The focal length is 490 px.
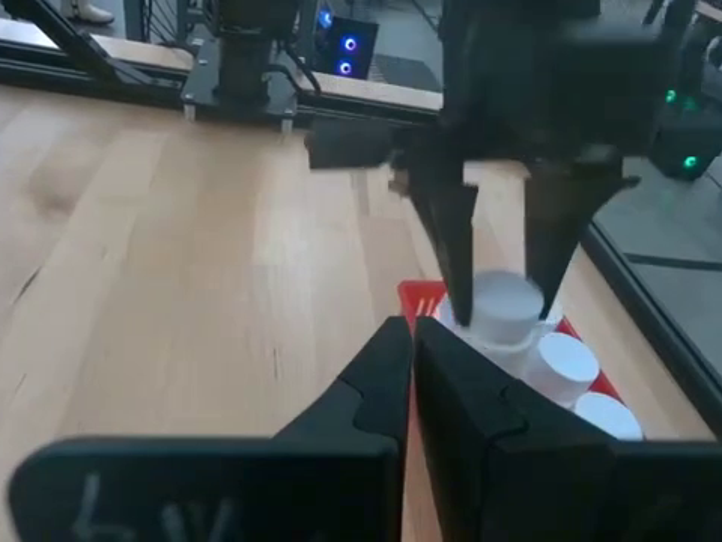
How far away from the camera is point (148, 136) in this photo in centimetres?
50.1

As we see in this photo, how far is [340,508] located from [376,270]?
37.9 cm

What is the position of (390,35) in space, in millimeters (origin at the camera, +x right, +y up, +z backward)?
(240, 1911, -3920)

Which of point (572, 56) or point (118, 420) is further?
point (118, 420)

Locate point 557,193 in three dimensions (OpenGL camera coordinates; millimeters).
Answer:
(94, 37, -230)

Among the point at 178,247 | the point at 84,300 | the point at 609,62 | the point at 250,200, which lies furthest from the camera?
the point at 250,200

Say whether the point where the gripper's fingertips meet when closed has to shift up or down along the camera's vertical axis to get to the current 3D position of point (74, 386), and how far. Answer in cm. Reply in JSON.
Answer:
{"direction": "down", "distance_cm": 4.7}

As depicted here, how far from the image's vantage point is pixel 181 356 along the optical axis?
1.006 ft

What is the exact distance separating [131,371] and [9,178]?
0.777 feet

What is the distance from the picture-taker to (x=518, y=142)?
0.22 m

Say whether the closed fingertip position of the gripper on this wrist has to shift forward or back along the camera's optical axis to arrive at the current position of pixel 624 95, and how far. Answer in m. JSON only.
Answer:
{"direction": "forward", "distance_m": 0.053}

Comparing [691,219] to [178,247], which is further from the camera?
[691,219]

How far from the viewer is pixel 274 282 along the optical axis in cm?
37.5

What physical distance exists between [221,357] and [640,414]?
0.982 ft

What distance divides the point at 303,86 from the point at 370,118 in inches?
3.81

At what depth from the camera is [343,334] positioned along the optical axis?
350 mm

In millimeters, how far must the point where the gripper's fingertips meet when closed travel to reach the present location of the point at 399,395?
38

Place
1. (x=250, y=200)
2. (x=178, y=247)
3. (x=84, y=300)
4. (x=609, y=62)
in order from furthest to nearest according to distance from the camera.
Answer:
(x=250, y=200)
(x=178, y=247)
(x=84, y=300)
(x=609, y=62)

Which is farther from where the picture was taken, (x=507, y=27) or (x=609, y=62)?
(x=507, y=27)

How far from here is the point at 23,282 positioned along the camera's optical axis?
0.32 metres

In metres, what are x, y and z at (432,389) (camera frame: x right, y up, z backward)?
(0.013, -0.021, -0.088)

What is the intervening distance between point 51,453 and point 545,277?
9.17 inches

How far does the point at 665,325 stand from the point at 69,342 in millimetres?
449

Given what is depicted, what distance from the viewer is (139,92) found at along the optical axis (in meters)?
0.54

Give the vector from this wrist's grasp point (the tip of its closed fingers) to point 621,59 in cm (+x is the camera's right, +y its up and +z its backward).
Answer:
(7.3, 8.7, -4.6)

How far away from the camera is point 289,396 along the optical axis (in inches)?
11.86

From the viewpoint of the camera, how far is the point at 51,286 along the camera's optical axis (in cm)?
32.6
